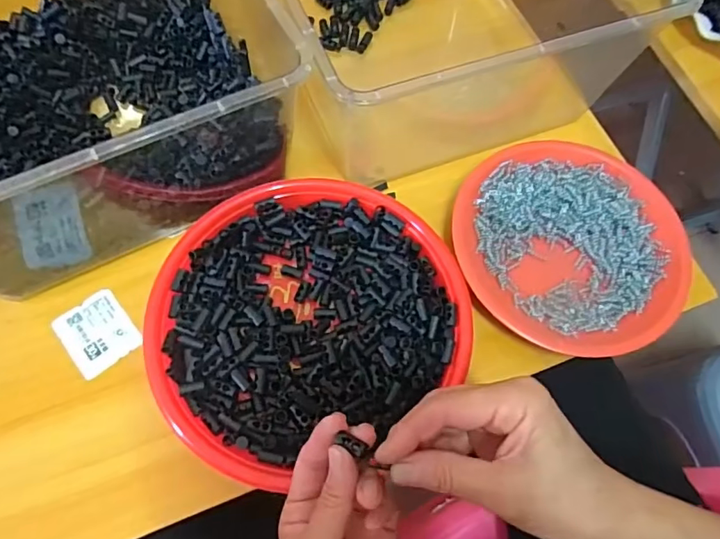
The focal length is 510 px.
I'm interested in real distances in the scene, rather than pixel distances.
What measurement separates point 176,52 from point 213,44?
0.134 ft

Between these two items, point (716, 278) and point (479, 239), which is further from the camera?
point (716, 278)

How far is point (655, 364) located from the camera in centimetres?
87.3

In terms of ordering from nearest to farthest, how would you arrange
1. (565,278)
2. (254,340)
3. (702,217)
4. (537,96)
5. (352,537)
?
(352,537), (254,340), (565,278), (537,96), (702,217)

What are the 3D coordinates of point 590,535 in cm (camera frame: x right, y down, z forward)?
(11.1, 12.9, 24.7)

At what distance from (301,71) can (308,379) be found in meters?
0.217

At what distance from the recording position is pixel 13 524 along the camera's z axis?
348 millimetres

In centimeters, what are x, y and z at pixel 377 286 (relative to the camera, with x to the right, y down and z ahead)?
(1.4, 1.4, 40.6)

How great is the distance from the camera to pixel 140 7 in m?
0.485

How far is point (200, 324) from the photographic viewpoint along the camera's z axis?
38.5 centimetres

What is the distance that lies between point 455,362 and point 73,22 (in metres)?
0.459

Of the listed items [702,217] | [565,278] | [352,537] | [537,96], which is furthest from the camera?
[702,217]

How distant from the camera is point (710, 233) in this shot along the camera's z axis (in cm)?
106.3

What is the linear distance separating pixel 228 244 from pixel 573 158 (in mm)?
317

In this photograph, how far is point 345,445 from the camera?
0.279m

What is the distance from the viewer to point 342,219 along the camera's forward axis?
1.433 ft

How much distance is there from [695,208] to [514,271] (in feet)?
2.882

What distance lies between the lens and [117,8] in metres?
0.483

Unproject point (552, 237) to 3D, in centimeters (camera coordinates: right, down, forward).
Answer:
(16.9, -2.8, 45.0)

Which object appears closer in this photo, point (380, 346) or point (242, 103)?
point (242, 103)

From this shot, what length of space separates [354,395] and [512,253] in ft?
0.600

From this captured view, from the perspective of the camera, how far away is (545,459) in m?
0.250

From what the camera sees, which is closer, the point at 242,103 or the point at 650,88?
the point at 242,103
